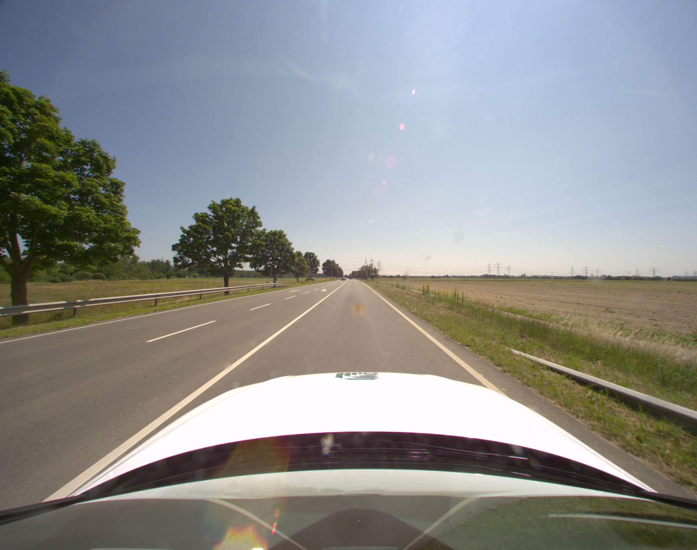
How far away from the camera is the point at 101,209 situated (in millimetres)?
10878

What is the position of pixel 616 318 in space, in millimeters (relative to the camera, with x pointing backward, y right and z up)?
(-15776, 15898, -2709)

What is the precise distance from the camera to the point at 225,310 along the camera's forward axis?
12292mm

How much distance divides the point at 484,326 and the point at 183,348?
7.60 m

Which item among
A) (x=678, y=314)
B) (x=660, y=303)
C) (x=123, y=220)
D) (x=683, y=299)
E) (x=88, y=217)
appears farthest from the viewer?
(x=683, y=299)

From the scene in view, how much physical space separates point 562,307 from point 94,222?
97.7ft

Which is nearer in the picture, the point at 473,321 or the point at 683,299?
the point at 473,321

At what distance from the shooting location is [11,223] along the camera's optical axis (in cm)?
1005

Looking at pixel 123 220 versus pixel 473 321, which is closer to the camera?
pixel 473 321

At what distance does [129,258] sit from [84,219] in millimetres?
4057

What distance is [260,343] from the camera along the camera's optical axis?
5.93 meters

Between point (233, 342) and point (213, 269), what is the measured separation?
70.7ft

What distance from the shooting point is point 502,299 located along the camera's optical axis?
99.3ft

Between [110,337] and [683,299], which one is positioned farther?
[683,299]

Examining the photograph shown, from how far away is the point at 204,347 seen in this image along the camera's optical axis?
570 centimetres

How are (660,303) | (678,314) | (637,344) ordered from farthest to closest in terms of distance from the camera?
(660,303), (678,314), (637,344)

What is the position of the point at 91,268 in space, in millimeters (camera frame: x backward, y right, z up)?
(-13496, -13530, 244)

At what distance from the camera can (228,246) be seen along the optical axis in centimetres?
2319

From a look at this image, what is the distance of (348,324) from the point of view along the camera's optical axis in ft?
26.6

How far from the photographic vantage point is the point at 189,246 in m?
22.7

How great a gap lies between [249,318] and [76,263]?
363 inches

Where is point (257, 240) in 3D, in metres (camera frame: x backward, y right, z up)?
(-27.73, -10.17, 3.46)

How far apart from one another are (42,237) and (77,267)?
3530 millimetres
